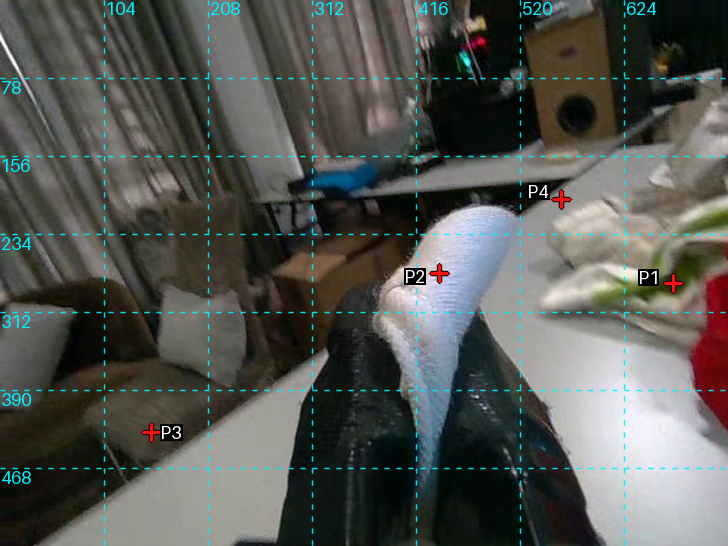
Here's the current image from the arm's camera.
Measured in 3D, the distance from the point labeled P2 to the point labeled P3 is 47.4 in.
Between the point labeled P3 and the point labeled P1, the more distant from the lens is the point labeled P3.
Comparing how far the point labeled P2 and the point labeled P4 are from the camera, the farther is the point labeled P4.
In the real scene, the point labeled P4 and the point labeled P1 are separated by 18.4 in, point to point.
